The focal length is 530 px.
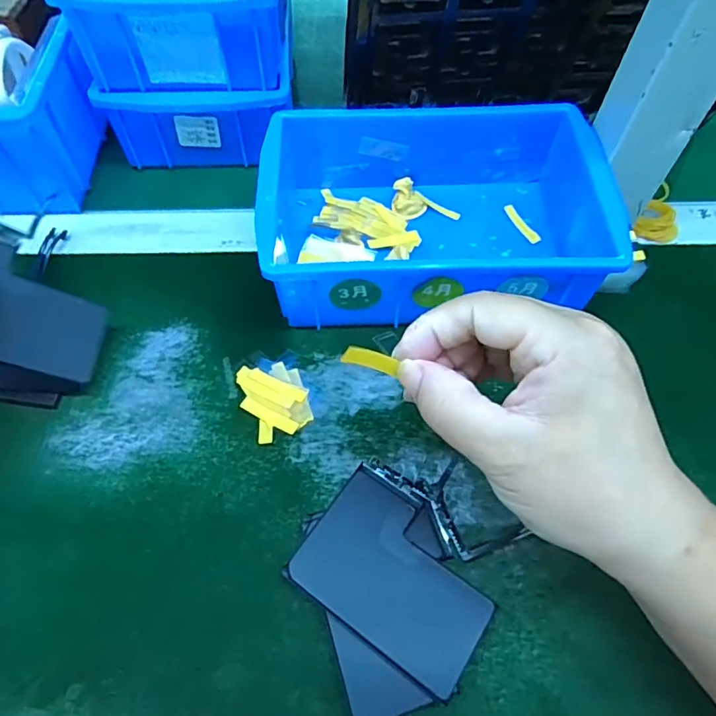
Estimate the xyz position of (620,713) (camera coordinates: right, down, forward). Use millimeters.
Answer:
(114, 154, 227)

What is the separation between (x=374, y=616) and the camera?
233 millimetres

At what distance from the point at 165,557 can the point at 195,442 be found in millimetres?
60

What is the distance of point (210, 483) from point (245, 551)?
1.58 inches

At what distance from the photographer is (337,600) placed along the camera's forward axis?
0.769 feet

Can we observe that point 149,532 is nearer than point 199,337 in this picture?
Yes

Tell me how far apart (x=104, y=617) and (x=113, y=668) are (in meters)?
0.022

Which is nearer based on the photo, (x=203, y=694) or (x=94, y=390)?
(x=203, y=694)

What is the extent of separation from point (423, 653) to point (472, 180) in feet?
0.999

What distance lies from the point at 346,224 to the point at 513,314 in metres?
0.207

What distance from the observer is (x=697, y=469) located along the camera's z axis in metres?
0.285

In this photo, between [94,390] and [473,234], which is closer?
[94,390]

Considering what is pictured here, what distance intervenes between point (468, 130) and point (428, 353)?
0.218 m

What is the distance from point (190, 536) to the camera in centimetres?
26.1

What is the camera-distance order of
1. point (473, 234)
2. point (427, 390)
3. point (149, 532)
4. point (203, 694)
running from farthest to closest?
point (473, 234), point (149, 532), point (203, 694), point (427, 390)

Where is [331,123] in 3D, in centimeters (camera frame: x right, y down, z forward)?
(-1.7, -15.2, 33.9)

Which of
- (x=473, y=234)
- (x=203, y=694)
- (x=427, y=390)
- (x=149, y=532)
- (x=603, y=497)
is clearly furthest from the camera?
(x=473, y=234)

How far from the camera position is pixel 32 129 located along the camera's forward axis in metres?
0.316

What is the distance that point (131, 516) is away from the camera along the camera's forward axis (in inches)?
10.46

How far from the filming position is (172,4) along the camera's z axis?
30.8 centimetres

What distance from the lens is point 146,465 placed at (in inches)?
10.98

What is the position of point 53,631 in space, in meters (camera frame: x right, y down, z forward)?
(-0.136, 0.122, 0.235)

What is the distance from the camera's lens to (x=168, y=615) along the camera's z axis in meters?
0.242
